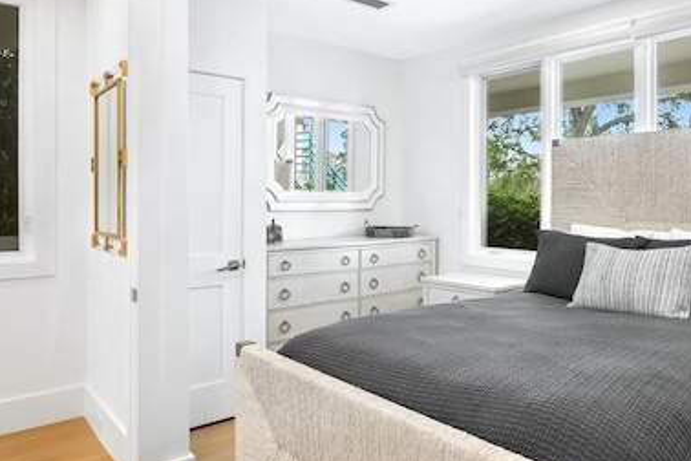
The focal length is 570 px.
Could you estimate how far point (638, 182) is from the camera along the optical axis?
3.05 m

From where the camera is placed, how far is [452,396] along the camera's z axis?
1.52 metres

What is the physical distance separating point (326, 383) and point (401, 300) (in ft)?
8.58

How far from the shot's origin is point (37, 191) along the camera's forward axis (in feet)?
11.3

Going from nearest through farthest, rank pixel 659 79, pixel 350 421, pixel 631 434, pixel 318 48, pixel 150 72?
pixel 631 434
pixel 350 421
pixel 150 72
pixel 659 79
pixel 318 48

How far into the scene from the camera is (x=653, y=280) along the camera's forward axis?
2.28m

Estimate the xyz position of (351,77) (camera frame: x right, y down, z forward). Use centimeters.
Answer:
(7, -123, 457)

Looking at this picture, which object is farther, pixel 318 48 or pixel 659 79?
pixel 318 48

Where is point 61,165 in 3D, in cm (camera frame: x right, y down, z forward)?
(-157, -38, 349)

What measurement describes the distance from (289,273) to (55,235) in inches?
51.4

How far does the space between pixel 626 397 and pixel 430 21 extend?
3.12m

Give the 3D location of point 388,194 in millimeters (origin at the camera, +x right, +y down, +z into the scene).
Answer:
(385, -309, 4827)

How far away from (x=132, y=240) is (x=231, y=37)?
1.42 m

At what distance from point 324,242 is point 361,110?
4.07 feet

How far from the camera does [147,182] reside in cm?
246

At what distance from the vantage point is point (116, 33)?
9.34 ft

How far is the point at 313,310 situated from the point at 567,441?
2.74 metres

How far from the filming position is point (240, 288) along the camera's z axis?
3.46 m

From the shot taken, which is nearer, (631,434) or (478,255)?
(631,434)

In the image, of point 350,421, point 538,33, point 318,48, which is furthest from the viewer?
point 318,48

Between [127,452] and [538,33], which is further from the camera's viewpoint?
[538,33]

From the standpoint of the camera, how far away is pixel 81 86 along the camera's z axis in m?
3.49

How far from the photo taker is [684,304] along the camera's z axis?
7.26 feet
